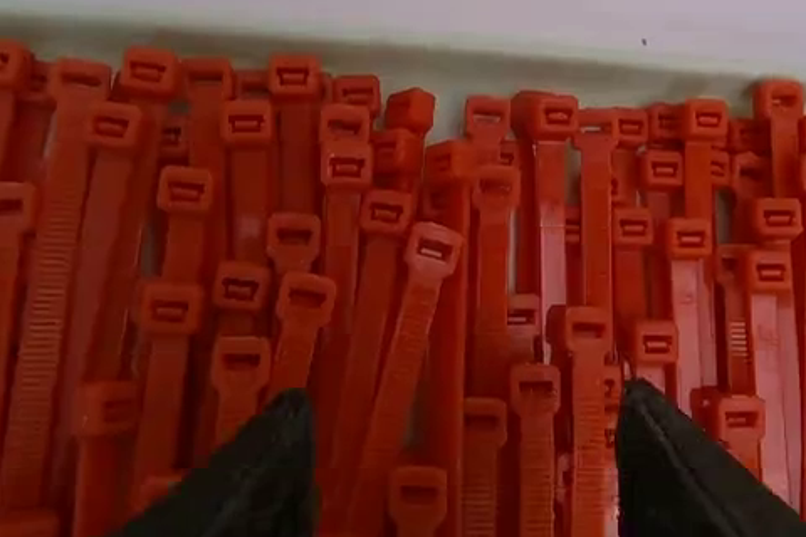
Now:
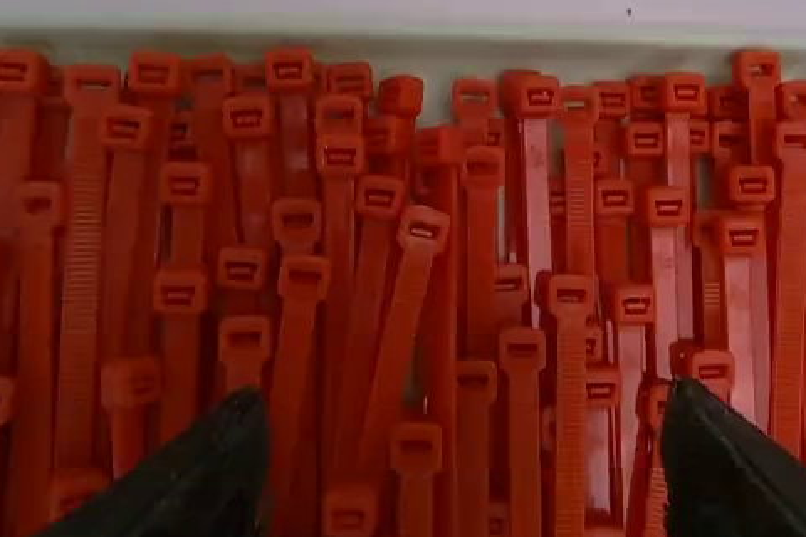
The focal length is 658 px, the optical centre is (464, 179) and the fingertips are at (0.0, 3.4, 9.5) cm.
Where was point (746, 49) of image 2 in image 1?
[768, 79]
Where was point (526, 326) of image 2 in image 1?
[539, 363]
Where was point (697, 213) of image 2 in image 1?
[720, 248]
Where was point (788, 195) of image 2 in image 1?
out of view
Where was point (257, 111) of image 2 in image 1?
[258, 116]
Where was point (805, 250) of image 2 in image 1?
out of view
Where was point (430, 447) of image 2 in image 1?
[434, 494]
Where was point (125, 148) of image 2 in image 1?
[110, 148]
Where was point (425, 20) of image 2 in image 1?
[437, 37]
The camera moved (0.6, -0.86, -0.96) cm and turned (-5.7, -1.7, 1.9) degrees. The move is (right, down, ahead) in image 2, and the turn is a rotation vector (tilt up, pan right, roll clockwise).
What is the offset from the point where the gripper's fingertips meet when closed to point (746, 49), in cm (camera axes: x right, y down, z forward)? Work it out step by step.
Match in image 1: (768, 79)
Lens distortion: small
Without the rotation = (768, 79) rotated by (5.7, 1.7, -1.9) degrees = (794, -2)
Shift in y = -2 - 49 = -51 px
Pixels from centre = -2 - 179 = -181 px
Depth = (focal length * move down - pixels from centre * move ahead) / shift = (658 * (-0.86) - (-181) * (-0.96)) / (-51) = (-565.88 - 173.76) / (-51) = -739.64 / (-51) = 14.5 cm
Right of the camera = (x - centre x) * depth / focal length = (746 - 464) * 14.5 / 658 = 6.2 cm
Down from the camera = (y - centre y) * depth / focal length = (49 - 179) * 14.5 / 658 = -2.9 cm
Offset = (right, down, depth) - fingertips = (6.2, -2.9, 14.5) - (0.0, 3.4, 9.5) = (6.2, -6.3, 5.0) cm
Would closing now pinch that exact spot? no
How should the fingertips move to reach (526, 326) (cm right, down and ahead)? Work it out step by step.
Match in image 1: (539, 363)
Lens distortion: small
Without the rotation = (539, 363) rotated by (5.7, 1.7, -1.9) degrees = (562, 292)
Shift in x = 562 - 526 = 36 px
Pixels from centre = 562 - 464 = 98 px
Depth = (focal length * move right - pixels from centre * move ahead) / shift = (658 * 0.6 - 98 * (-0.96)) / 36 = (394.8 - (-94.08)) / 36 = 488.88 / 36 = 13.6 cm
Right of the camera = (x - centre x) * depth / focal length = (526 - 464) * 13.6 / 658 = 1.3 cm
Down from the camera = (y - centre y) * depth / focal length = (326 - 179) * 13.6 / 658 = 3.0 cm
Offset = (right, down, depth) - fingertips = (1.3, 3.0, 13.6) - (0.0, 3.4, 9.5) = (1.3, -0.4, 4.1) cm
Would closing now pinch that exact spot? no
